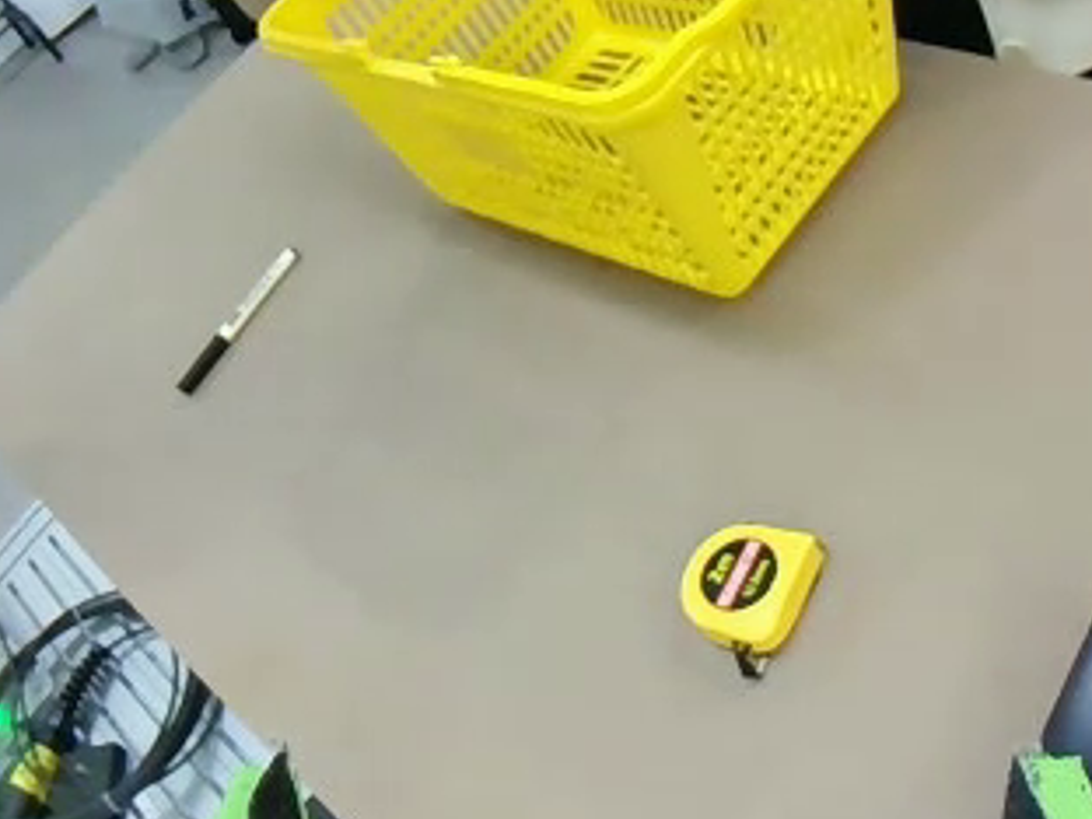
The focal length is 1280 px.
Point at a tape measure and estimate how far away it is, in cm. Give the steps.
Pixel: (747, 586)
Opposite edges: (721, 643), (771, 527)
Apparent span = sqrt((771 - 721)^2 + (643 - 527)^2) = 126 px
True span ≈ 5.9 cm
Depth = focal length * true span / apparent span = 1280 * 5.9 / 126 = 59.9 cm
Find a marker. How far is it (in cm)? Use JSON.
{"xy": [225, 341], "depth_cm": 99.5}
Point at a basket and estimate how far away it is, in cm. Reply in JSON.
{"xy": [589, 124], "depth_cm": 61.3}
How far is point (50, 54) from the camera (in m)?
3.866
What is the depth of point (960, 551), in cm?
58.8
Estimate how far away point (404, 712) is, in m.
0.704
